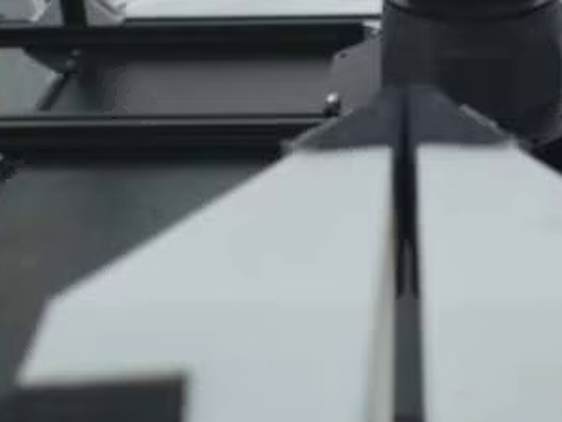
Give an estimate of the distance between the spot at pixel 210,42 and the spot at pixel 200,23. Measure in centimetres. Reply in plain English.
The spot at pixel 200,23 lies at a distance from the spot at pixel 210,42 of about 1.5 centimeters.

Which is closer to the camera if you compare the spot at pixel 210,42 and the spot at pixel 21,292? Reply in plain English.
Measured from the camera, the closer of the spot at pixel 210,42 and the spot at pixel 21,292 is the spot at pixel 21,292.

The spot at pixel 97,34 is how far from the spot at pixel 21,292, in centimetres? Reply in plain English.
The distance separating the spot at pixel 21,292 and the spot at pixel 97,34 is roughly 29.1 centimeters.

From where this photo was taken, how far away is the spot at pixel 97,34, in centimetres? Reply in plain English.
The distance between the camera and the spot at pixel 97,34 comes out to 84.8 centimeters.

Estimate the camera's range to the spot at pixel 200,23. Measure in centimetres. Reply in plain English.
The camera sees the spot at pixel 200,23 at a depth of 85.5 centimeters.

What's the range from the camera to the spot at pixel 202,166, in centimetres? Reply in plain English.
The z-distance from the camera to the spot at pixel 202,166 is 70.5 centimeters.

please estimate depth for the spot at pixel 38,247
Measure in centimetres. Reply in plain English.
The spot at pixel 38,247 has a depth from the camera of 64.2 centimeters.

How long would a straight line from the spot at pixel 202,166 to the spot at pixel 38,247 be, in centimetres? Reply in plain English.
The distance of the spot at pixel 202,166 from the spot at pixel 38,247 is about 11.1 centimeters.

